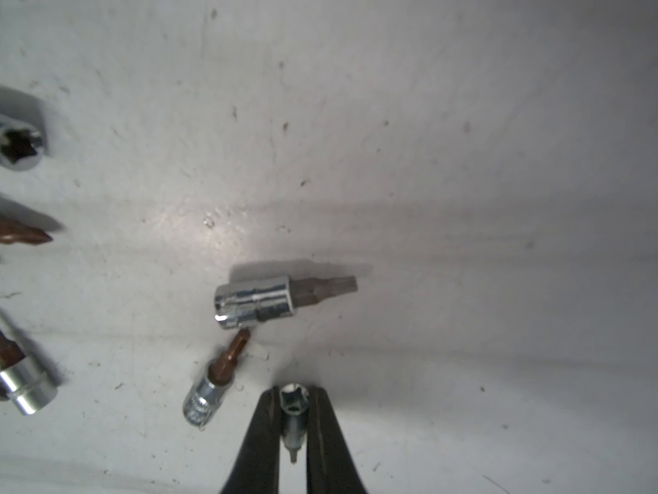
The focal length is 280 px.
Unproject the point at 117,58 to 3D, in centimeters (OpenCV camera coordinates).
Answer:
(-4.8, -4.0, 5.7)

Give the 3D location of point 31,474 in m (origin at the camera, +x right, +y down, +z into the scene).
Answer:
(-0.153, 0.109, 0.124)

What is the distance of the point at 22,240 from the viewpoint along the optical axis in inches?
2.67

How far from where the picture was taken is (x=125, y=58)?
57 millimetres

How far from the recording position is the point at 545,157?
0.216 ft

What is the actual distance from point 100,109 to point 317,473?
9.5 centimetres

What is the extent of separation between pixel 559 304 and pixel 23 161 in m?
0.14

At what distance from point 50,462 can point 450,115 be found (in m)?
0.21

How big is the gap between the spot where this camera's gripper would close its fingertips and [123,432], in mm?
81

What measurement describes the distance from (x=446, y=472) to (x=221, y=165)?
12.7cm

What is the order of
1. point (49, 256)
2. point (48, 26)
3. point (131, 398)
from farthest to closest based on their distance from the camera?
point (131, 398) → point (49, 256) → point (48, 26)

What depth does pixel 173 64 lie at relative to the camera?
0.188 ft

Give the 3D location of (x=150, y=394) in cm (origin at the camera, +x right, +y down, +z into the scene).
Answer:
(-6.9, 5.2, 9.8)

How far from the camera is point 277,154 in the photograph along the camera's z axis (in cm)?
6.5

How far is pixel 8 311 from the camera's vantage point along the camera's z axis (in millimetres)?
84

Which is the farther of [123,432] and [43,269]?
[123,432]

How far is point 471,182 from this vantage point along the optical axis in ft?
0.22

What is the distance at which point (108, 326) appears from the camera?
0.282 ft

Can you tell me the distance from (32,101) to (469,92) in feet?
0.33

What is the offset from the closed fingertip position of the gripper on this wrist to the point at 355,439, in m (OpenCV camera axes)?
(0.020, 0.015, 0.009)

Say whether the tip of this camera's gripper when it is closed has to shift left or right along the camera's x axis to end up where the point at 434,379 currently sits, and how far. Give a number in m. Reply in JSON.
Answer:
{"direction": "right", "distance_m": 0.044}

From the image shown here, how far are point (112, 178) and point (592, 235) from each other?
119 mm

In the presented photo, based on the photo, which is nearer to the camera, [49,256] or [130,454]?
[49,256]

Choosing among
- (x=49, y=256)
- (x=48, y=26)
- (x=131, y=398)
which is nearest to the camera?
(x=48, y=26)

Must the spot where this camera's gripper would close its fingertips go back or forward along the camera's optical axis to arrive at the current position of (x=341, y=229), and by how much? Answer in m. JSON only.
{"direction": "back", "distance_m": 0.022}

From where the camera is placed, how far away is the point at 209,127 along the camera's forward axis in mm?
62
